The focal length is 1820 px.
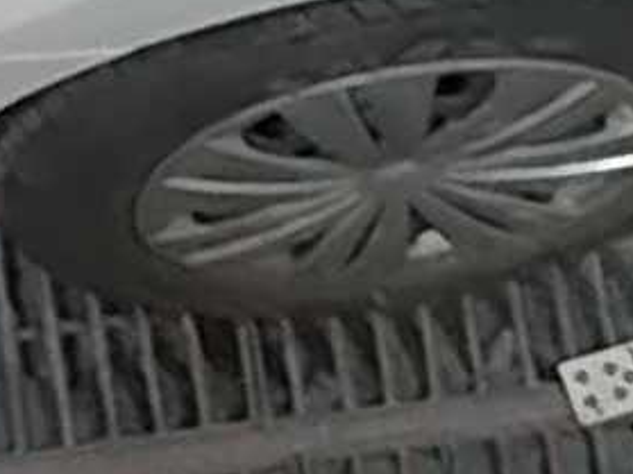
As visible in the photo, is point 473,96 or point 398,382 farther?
point 398,382

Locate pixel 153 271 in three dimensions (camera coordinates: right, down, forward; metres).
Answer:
(-0.130, 0.027, 1.445)

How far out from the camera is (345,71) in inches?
45.23

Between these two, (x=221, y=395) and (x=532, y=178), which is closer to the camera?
(x=532, y=178)

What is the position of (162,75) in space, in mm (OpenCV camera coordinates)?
(-95, -100, 1125)

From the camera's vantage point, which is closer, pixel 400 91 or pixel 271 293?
pixel 400 91

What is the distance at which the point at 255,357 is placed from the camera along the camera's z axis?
1.601 metres

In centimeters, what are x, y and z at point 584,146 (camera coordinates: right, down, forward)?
(19.3, -6.5, 131.5)

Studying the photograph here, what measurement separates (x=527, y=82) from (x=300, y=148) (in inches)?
6.65

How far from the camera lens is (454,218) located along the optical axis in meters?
1.448

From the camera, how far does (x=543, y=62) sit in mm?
1175

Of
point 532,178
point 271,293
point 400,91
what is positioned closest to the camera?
point 400,91

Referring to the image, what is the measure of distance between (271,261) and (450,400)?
231 mm

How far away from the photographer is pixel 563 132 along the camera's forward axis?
50.75 inches

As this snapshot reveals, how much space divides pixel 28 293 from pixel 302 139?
0.465 m

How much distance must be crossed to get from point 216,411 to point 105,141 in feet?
1.408

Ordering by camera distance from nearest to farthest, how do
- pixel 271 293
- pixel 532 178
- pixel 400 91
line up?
pixel 400 91 → pixel 532 178 → pixel 271 293

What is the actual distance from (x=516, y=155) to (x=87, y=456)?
487mm

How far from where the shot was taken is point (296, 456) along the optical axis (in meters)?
1.565

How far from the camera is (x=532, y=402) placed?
157.3cm

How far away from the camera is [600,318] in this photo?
1.596 metres

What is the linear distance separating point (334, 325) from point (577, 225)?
0.843ft

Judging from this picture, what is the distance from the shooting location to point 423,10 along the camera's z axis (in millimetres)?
1072
